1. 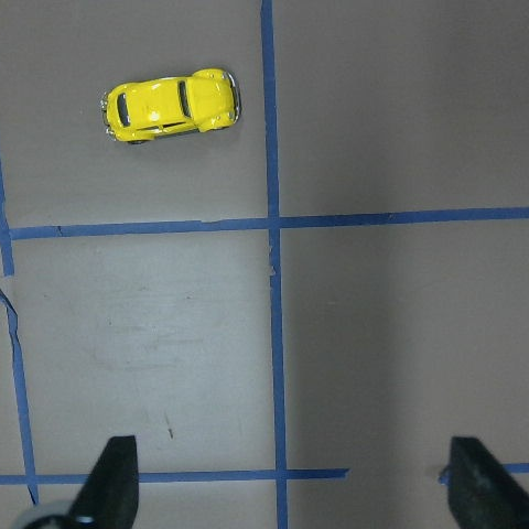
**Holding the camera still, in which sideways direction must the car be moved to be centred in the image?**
Right.

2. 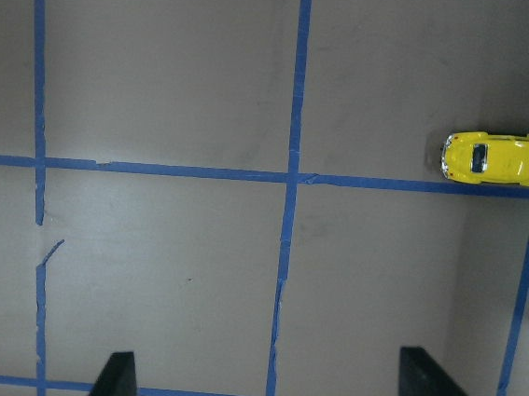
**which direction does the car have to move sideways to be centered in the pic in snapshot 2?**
Left.

